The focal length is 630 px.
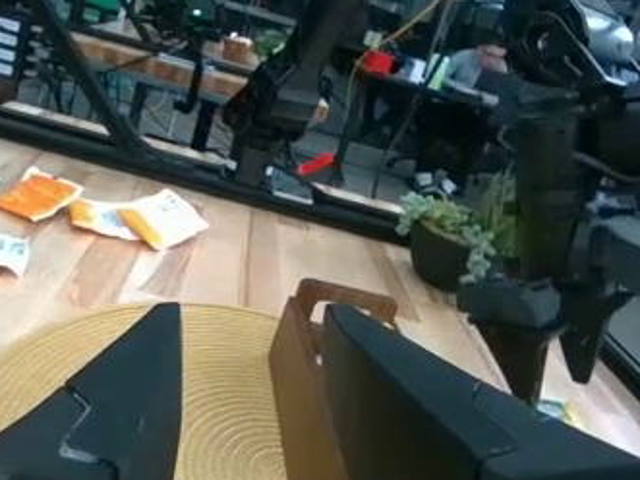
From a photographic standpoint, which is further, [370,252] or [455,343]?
[370,252]

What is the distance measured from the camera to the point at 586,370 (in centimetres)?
52.4

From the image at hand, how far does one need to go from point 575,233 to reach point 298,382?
0.210m

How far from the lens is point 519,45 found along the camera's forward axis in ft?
1.542

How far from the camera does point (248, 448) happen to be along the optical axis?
35.6cm

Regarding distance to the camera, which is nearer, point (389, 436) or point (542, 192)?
point (389, 436)

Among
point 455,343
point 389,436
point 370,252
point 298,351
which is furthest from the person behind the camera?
point 370,252

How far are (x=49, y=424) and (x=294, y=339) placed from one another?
13.86 inches

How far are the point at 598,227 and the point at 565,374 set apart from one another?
0.204 meters

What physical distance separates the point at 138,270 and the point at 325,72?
14.96 inches

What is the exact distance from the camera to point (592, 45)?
0.453 meters

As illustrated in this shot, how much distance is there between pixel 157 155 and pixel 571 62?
0.476 metres

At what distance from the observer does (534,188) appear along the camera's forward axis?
45.6 centimetres

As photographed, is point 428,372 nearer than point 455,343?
Yes

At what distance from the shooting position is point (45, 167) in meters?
0.654

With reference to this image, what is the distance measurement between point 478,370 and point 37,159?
50.4 cm

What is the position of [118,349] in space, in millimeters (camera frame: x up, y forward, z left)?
(-15, 81, 27)

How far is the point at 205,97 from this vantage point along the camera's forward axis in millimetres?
1706

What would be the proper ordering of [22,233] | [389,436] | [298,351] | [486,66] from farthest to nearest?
1. [486,66]
2. [22,233]
3. [298,351]
4. [389,436]

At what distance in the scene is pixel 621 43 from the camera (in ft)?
1.523

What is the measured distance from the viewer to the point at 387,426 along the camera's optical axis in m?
0.082

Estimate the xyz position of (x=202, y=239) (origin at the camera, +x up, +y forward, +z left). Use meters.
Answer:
(0.001, 0.618, 0.119)

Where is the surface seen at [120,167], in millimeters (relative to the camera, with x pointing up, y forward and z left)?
(87, 726, 239)
